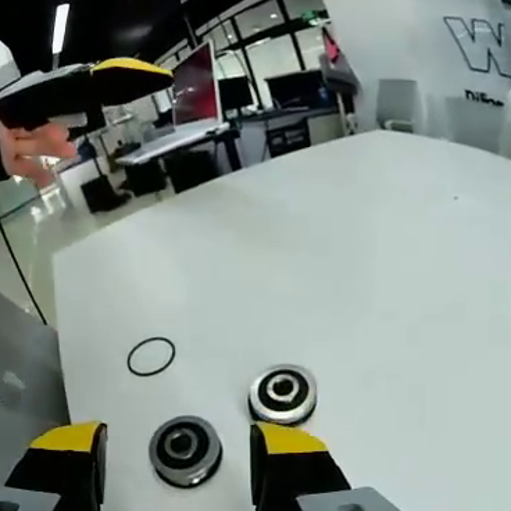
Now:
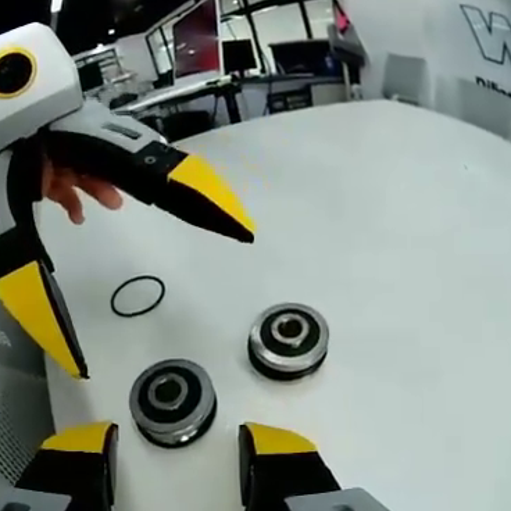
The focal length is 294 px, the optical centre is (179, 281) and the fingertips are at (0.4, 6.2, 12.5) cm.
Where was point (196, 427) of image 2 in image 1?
[205, 470]
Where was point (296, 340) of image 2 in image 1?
[288, 398]
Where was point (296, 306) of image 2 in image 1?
[288, 366]
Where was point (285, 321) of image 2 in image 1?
[278, 381]
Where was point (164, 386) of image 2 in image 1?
[178, 440]
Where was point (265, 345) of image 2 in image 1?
[262, 402]
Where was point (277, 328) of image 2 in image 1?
[271, 387]
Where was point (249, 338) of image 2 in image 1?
[248, 395]
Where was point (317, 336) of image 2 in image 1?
[306, 392]
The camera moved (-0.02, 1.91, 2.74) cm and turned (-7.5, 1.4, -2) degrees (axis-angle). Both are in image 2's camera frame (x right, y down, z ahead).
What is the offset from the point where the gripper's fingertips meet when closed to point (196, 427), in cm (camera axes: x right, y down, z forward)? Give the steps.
Match in image 1: (205, 470)
Lens distortion: too large to triangulate
Depth by eye ≈ 11.9 cm
Right of the camera ≈ 0.7 cm
Down from the camera ≈ 6.5 cm
From the fingertips = (right, down, depth) − fingertips = (0.7, 6.5, 11.9) − (0.4, 6.2, 12.5) = (0.3, 0.3, -0.6) cm
Between the fingers? yes
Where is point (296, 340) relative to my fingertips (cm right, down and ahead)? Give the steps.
Match in image 1: (288, 398)
Lens distortion: too large to triangulate
Depth by eye ≈ 13.4 cm
Right of the camera ≈ 5.7 cm
Down from the camera ≈ 2.9 cm
From the fingertips = (right, down, depth) − fingertips = (5.7, 2.9, 13.4) − (0.4, 6.2, 12.5) = (5.3, -3.3, 0.9) cm
Between the fingers? no
